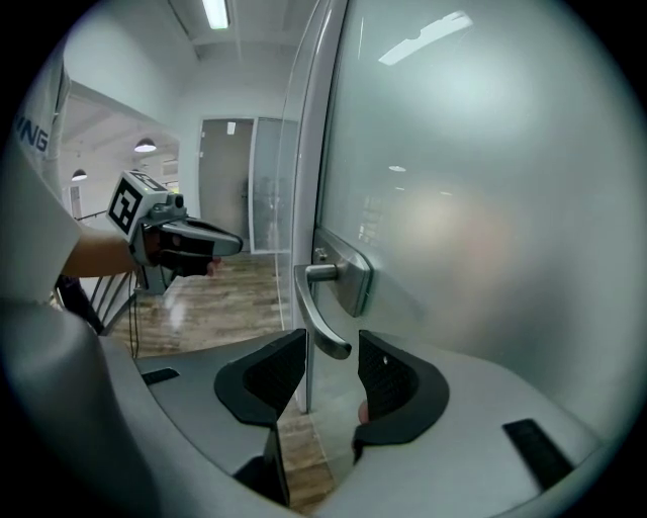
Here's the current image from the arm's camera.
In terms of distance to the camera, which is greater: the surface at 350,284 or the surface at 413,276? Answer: surface at 350,284
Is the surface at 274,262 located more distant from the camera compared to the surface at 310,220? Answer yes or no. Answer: yes
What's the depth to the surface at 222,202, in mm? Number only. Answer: 2180
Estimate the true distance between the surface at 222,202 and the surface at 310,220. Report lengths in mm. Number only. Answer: 2702
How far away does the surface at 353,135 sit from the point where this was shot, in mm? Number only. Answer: 168
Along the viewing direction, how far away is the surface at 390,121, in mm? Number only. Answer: 108
